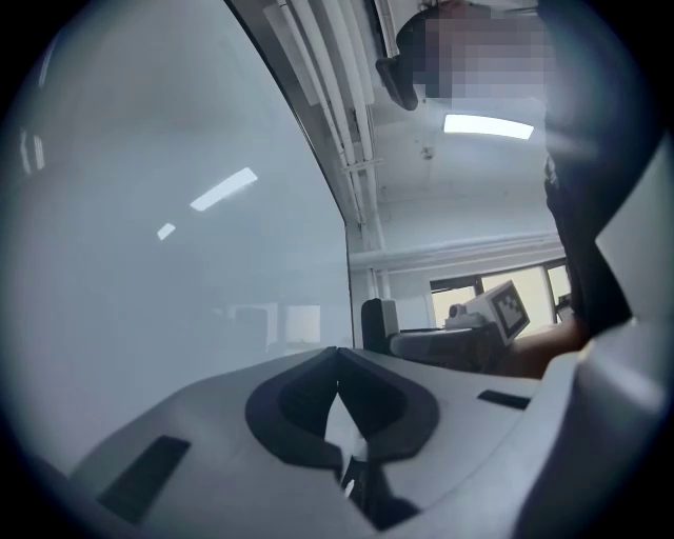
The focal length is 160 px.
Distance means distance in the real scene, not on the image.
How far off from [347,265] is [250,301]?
1.558ft

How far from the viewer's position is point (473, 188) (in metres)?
2.13

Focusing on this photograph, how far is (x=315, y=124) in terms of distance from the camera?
1.31m

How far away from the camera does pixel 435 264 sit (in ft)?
6.77

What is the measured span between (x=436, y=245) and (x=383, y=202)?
117.9 centimetres

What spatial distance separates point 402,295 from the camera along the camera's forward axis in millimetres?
2148

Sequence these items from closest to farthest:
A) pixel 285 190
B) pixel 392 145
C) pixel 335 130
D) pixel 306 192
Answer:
1. pixel 285 190
2. pixel 306 192
3. pixel 335 130
4. pixel 392 145

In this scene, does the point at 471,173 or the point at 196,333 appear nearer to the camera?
the point at 196,333

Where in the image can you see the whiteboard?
(157, 211)

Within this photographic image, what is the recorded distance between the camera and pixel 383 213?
2338 millimetres

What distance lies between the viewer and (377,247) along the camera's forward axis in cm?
200.2

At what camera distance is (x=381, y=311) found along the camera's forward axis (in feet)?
0.56

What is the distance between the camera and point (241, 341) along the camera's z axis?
12.1 centimetres

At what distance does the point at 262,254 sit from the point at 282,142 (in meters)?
0.20

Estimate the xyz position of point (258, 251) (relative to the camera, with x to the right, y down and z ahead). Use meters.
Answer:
(-0.083, -0.020, 0.158)

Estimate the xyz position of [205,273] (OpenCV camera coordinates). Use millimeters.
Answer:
(-97, 3, 98)

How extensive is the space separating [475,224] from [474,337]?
283.0cm

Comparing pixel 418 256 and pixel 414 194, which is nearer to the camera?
pixel 418 256
